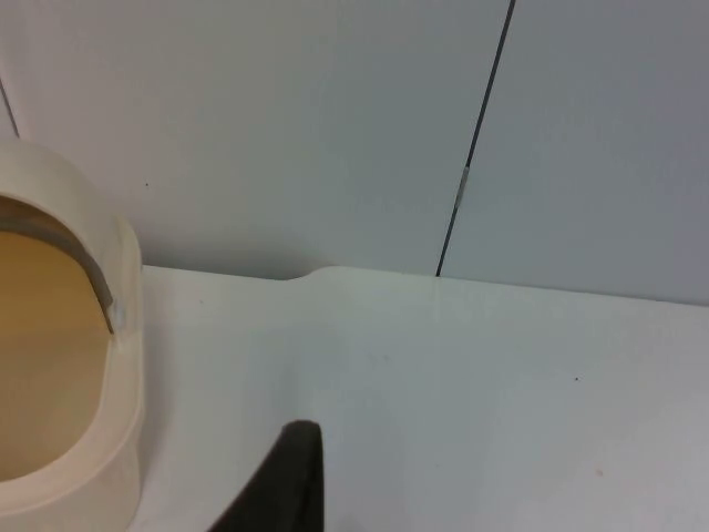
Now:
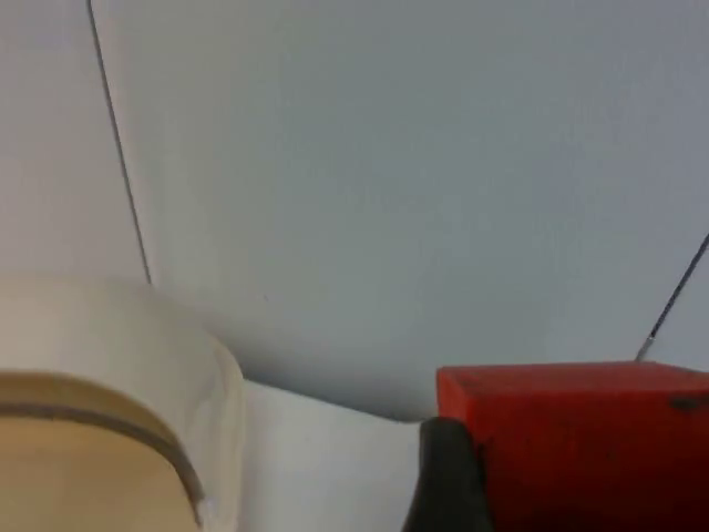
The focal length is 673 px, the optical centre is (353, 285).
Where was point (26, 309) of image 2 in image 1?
out of view
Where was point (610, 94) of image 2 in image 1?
out of view
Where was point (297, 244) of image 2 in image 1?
[169, 132]
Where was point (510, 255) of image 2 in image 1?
[348, 116]
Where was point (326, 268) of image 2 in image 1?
[198, 152]
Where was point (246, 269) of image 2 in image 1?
[127, 164]
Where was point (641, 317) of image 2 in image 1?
[456, 156]
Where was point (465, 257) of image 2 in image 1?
[314, 123]
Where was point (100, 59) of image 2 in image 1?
out of view
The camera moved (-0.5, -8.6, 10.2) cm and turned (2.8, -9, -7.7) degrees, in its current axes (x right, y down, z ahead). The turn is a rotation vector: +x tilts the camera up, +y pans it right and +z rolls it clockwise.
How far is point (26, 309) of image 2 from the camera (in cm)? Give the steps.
Match in image 1: out of view, so can't triangulate
Depth by eye ~ 30.4 cm
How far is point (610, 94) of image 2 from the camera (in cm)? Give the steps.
Match in image 1: out of view, so can't triangulate
Depth by eye ~ 36.0 cm
